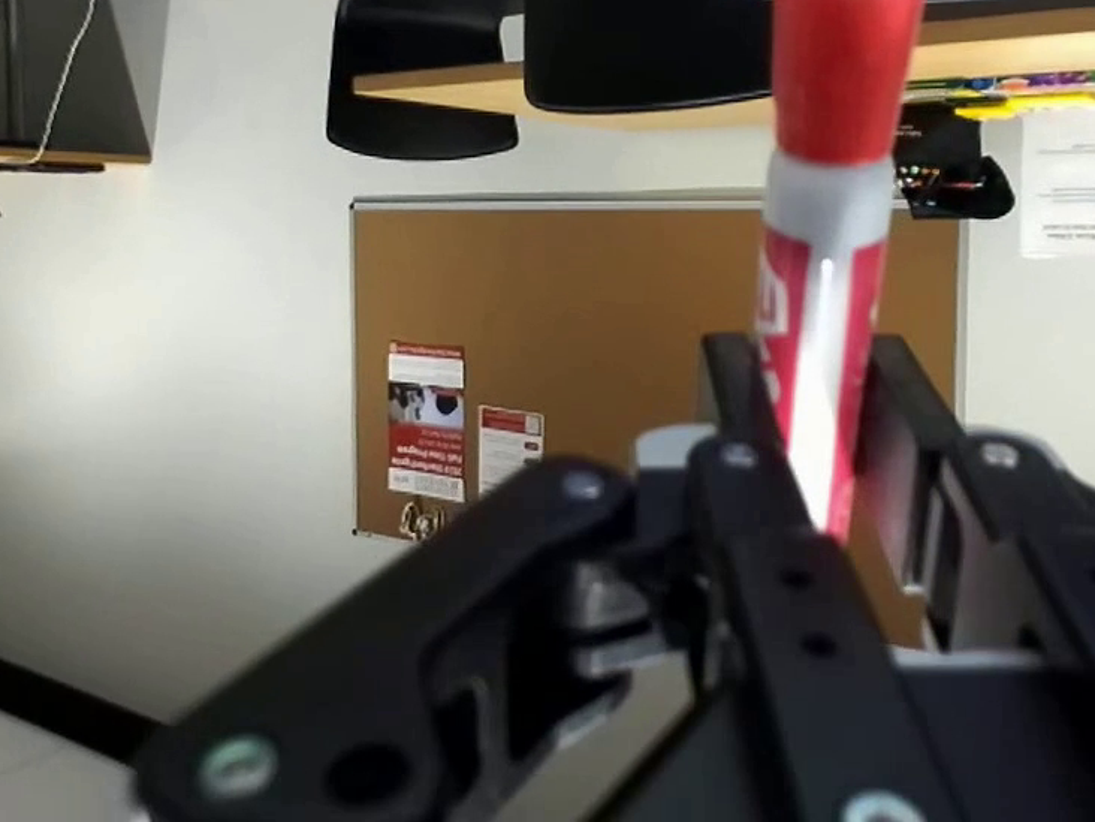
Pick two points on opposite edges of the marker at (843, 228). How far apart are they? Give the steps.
Actual size: about 1.7 cm
Edges: (762, 218), (889, 235)
Apparent size = sqrt((889 - 762)^2 + (235 - 218)^2) = 128 px
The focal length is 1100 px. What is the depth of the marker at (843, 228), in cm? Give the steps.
Depth = focal length * actual size / apparent size = 1100 * 1.7 / 128 = 14.6 cm
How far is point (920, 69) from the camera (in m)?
1.591
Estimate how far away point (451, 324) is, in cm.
309.9
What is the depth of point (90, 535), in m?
4.090
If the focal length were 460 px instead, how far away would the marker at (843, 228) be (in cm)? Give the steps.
Depth = focal length * actual size / apparent size = 460 * 1.7 / 128 = 6.1 cm
